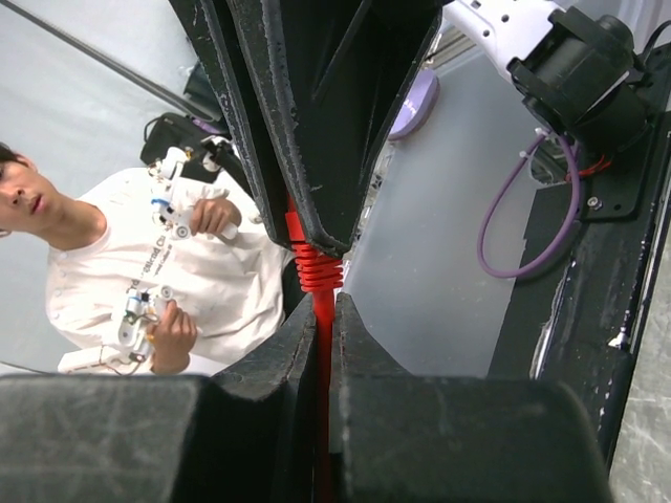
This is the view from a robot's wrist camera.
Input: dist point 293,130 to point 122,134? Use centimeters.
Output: 221.4
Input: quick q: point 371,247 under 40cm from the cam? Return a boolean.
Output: false
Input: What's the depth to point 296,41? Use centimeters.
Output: 9.8
